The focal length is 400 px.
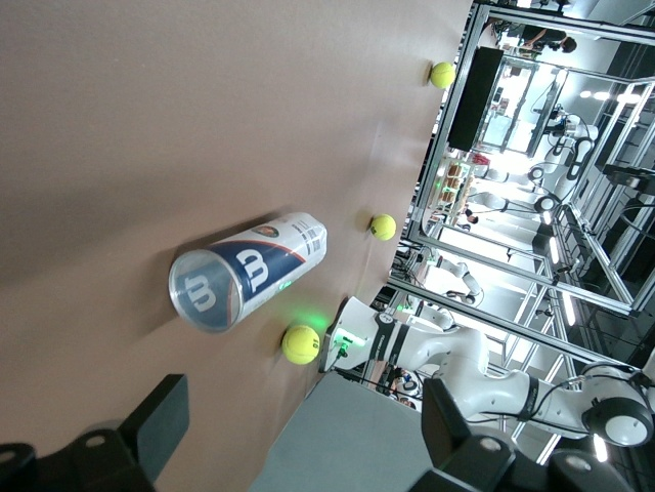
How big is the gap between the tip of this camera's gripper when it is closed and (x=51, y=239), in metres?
0.185

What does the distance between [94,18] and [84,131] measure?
61 millimetres

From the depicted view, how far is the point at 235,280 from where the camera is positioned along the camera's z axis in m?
0.345

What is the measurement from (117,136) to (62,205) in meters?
0.055

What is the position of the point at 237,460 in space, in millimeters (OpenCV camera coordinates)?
(-164, 372, 698)

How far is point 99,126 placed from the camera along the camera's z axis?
0.240 metres

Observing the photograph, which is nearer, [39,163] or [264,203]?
[39,163]

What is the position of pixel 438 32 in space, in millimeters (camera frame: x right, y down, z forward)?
(281, -568, 1026)

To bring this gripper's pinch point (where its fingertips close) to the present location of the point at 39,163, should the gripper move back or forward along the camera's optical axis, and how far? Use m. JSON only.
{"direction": "forward", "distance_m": 0.050}

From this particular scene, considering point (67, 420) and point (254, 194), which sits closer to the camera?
point (67, 420)

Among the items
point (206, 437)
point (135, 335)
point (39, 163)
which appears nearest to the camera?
point (39, 163)

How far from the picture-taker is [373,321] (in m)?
1.036

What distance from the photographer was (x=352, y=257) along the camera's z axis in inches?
39.20

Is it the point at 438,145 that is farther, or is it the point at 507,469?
the point at 438,145

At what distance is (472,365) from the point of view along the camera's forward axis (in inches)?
37.68

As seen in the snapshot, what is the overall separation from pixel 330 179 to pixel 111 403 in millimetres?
440

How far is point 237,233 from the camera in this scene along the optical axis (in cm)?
43.8

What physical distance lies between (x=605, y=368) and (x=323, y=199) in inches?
30.19

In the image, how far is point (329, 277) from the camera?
2.780 ft

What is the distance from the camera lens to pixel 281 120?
17.31 inches

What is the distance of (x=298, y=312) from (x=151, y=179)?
1.551 feet

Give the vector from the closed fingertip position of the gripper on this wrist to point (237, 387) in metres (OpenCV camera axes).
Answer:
(-0.126, 0.140, 0.418)

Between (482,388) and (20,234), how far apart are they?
36.66 inches

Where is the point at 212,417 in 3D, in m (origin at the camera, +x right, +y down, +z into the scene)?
(-0.160, 0.226, 0.534)

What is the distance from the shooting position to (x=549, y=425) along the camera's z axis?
35.89 inches

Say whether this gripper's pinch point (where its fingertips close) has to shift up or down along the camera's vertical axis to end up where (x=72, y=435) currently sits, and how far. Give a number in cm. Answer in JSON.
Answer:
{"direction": "down", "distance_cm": 8.1}

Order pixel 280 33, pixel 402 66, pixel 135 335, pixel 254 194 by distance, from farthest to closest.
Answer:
pixel 402 66
pixel 254 194
pixel 280 33
pixel 135 335
